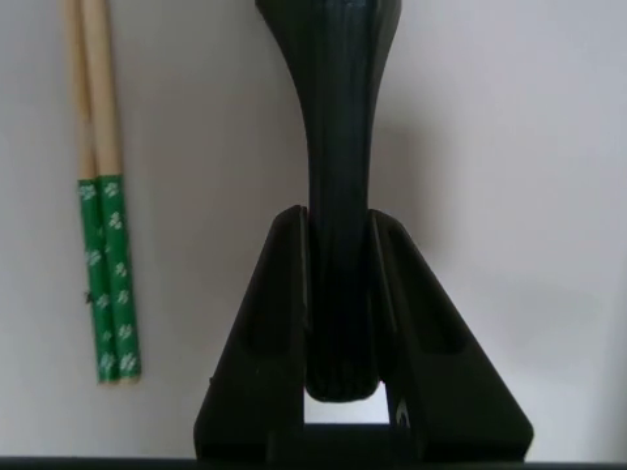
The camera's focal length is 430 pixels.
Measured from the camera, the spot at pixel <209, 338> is 0.164 m away.
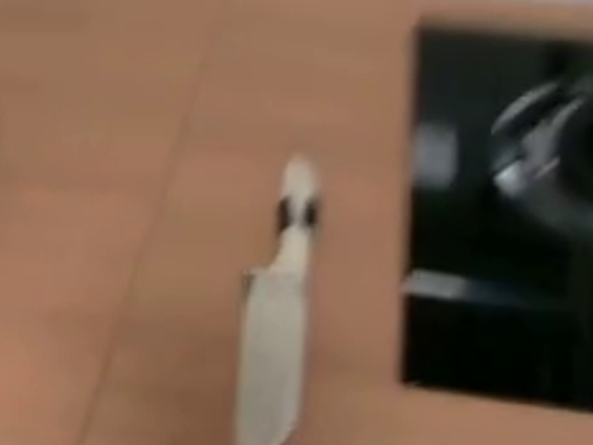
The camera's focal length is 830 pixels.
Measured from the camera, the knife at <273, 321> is 0.537 m away.
